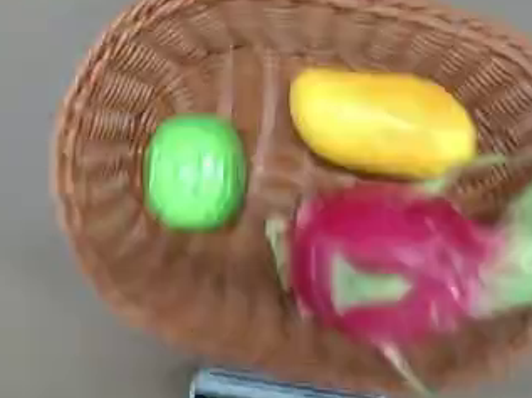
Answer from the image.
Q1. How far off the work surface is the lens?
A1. 47.1 centimeters

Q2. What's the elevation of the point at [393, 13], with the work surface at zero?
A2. 7.2 centimeters

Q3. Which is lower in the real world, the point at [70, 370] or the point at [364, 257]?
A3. The point at [70, 370]

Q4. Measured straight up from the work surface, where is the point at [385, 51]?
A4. 4.0 centimeters

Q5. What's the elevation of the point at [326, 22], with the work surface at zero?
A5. 5.1 centimeters

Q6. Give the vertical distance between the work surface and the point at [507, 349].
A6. 6.4 centimeters

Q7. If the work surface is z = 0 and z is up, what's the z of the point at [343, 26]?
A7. 5.2 centimeters

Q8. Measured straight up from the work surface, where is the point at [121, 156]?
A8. 1.7 centimeters

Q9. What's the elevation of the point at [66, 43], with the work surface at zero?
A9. 0.0 centimeters

